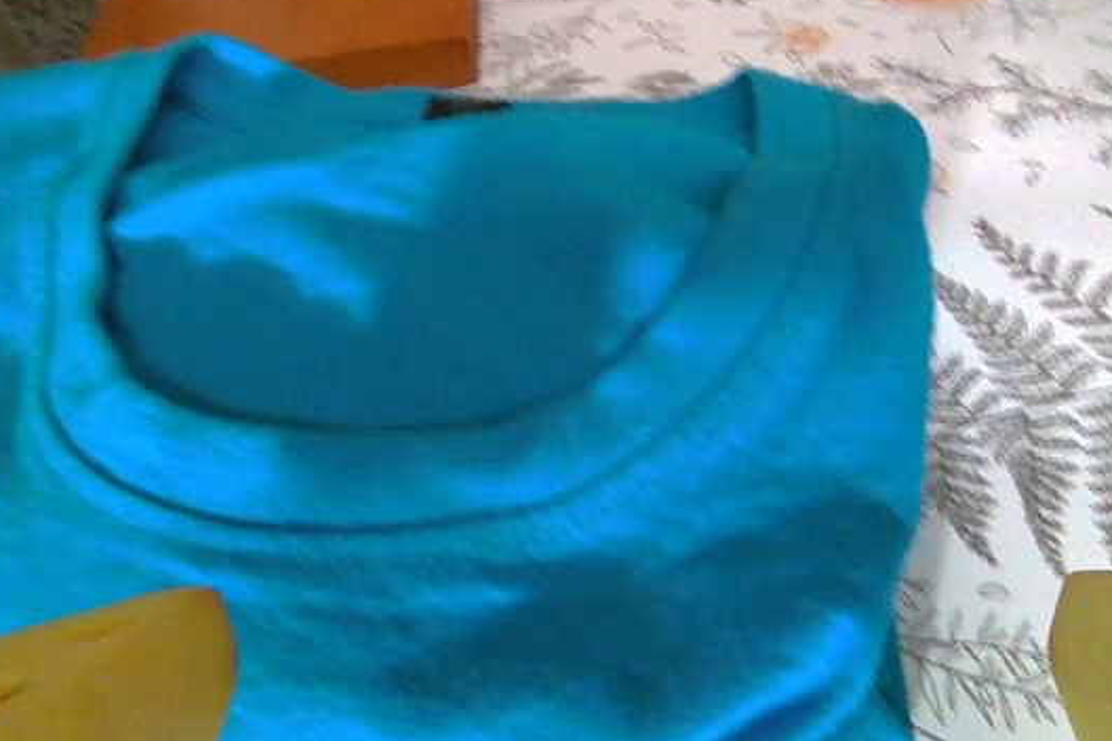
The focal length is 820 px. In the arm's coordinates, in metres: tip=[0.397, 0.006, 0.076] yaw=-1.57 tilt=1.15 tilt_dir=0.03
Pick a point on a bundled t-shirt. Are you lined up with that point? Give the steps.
Bundled t-shirt: pixel (521, 405)
Spot straight below the gripper: (654, 688)
Gap right in the image: about -0.020 m
Gap up in the image: about 0.041 m
Image right, in the arm's axes = (cos(yaw), sin(yaw)) = (cos(-1.57), sin(-1.57)) = (0.001, -1.000)
Image up, in the arm's axes = (-sin(yaw), cos(yaw)) = (1.000, 0.001)
Move = gap right * image right + gap up * image up = -0.020 * (0.001, -1.000) + 0.041 * (1.000, 0.001) = (0.041, 0.020) m
New position = tip + move = (0.397, 0.006) + (0.041, 0.020) = (0.438, 0.026) m
Distance to move = sqrt(0.041^2 + 0.020^2) = 0.046 m
Lined up (within 0.02 m)? 0.046 >= 0.02, so no
